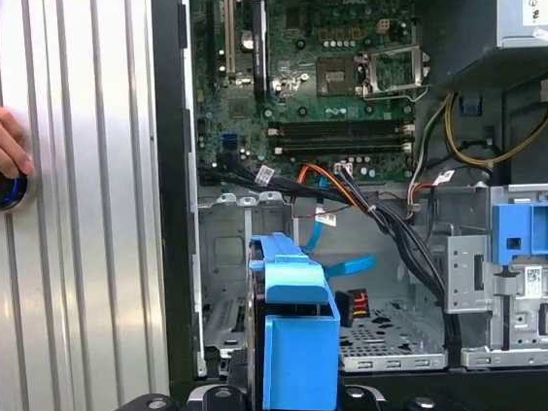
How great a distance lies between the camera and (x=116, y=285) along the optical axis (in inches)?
17.92

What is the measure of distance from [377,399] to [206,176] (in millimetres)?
334

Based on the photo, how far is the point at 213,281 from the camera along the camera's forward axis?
452 mm

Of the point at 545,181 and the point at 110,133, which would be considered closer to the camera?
the point at 545,181

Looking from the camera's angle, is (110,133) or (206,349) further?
(110,133)

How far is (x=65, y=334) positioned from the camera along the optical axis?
0.454 metres

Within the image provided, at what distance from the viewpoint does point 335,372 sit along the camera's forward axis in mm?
104

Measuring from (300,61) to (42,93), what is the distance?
0.305 m

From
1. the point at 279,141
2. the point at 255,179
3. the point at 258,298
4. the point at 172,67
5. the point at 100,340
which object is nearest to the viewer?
the point at 258,298

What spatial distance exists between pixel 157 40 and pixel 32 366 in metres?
0.421

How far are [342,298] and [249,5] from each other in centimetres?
33.0

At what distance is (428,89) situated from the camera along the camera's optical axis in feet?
1.378

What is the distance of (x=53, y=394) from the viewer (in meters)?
0.453

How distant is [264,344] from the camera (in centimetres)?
10.7

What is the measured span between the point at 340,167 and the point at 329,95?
85 millimetres

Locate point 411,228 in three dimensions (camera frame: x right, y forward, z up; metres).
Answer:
(0.132, 0.375, -0.023)

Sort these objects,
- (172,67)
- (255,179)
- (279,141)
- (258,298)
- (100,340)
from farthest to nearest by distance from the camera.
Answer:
(100,340), (279,141), (255,179), (172,67), (258,298)

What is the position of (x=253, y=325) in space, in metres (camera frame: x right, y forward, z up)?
(-0.006, 0.114, -0.036)

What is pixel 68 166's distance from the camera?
1.472ft

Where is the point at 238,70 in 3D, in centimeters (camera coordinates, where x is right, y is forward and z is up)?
(-4.0, 43.2, 15.0)

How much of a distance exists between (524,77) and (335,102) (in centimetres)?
18.0

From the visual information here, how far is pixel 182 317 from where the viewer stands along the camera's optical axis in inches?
11.07
